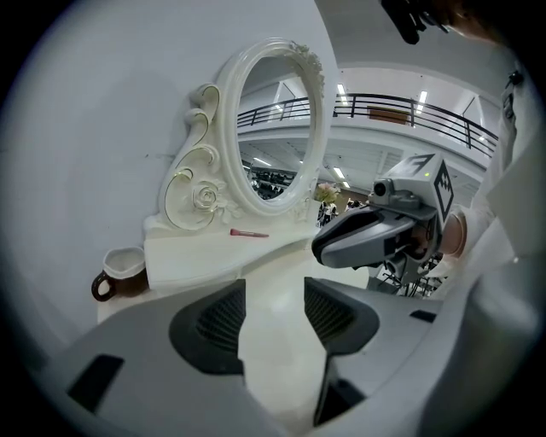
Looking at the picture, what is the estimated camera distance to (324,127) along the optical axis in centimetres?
56.0

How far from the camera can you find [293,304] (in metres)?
0.268

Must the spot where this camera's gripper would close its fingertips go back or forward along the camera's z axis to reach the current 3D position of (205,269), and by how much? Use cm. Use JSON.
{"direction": "forward", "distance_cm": 7.7}

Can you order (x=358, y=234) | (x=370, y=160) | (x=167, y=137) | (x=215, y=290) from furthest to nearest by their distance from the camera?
(x=370, y=160), (x=167, y=137), (x=358, y=234), (x=215, y=290)

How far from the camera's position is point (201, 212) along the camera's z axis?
0.268m

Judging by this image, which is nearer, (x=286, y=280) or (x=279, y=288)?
(x=279, y=288)

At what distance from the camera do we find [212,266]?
19.8 centimetres

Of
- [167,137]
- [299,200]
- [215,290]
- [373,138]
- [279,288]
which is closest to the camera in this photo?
[215,290]

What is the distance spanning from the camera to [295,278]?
1.205ft

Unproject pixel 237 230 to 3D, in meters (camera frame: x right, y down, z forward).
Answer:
(-0.103, 0.033, 0.364)

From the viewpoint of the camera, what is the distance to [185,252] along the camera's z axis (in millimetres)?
210

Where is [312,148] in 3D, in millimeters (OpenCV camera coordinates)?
(200, -351, 584)

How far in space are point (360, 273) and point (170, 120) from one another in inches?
31.56

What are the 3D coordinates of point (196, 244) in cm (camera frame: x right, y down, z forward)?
(-16.2, 5.5, 24.6)

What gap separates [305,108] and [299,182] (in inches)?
138.10

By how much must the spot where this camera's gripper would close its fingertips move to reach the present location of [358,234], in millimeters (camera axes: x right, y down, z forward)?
(75, -38, 1)

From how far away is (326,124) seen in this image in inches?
23.39

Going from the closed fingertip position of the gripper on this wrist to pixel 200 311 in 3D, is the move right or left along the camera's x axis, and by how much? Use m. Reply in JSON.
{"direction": "left", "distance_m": 0.042}

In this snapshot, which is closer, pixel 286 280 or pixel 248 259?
pixel 248 259

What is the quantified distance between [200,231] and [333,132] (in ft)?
9.915

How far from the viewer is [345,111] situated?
2195 mm

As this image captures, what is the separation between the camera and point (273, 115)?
124.41 inches

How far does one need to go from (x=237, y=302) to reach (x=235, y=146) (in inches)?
11.58

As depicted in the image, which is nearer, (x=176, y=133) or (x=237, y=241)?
(x=176, y=133)

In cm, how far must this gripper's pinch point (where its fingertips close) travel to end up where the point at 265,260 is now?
32.7

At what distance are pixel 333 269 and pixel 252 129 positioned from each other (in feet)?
14.298

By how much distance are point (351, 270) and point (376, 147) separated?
2.681m
